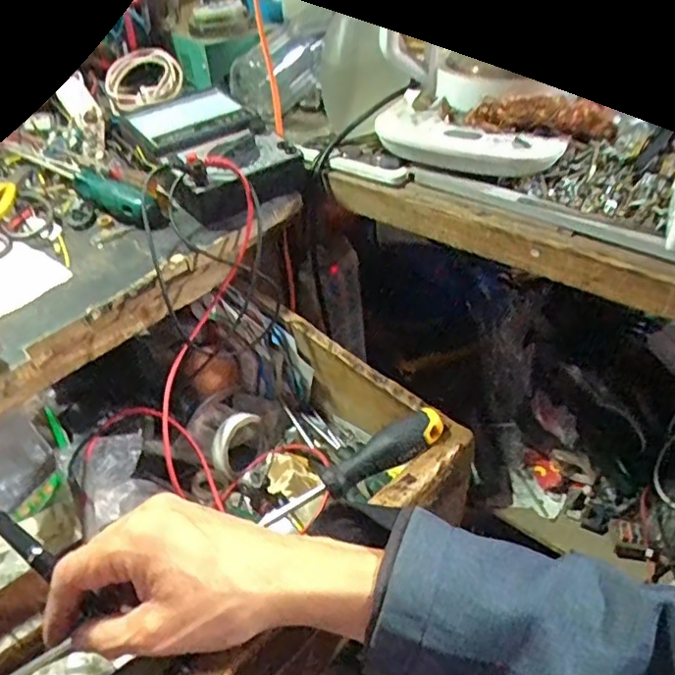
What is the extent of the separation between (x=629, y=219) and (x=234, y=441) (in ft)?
1.195

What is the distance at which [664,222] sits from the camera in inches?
17.04

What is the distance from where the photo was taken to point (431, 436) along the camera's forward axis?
426 mm

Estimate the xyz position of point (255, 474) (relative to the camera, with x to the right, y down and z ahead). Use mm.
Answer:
(-70, 117, 504)

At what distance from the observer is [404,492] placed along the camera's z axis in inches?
15.67

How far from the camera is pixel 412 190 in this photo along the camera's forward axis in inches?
20.17

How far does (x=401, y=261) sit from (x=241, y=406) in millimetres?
279

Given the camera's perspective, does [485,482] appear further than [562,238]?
Yes

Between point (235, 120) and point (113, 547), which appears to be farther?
point (235, 120)

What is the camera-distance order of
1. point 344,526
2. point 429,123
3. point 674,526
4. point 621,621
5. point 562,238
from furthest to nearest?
point 674,526
point 429,123
point 562,238
point 344,526
point 621,621

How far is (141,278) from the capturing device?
45.3cm

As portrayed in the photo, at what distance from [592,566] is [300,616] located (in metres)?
0.163

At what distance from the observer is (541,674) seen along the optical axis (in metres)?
0.295

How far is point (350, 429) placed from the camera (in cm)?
54.0

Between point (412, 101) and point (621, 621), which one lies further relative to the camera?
point (412, 101)

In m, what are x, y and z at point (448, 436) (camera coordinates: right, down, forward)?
(0.082, 0.072, 0.433)

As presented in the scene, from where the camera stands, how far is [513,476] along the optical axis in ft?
2.412

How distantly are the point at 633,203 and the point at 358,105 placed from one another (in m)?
0.262

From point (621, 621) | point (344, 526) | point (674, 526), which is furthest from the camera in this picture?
point (674, 526)

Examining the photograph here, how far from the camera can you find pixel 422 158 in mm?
511

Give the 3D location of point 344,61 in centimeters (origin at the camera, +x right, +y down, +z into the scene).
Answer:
(0.7, -25.8, 55.0)

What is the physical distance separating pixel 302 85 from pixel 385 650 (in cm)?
57.1

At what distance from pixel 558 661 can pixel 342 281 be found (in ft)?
1.430
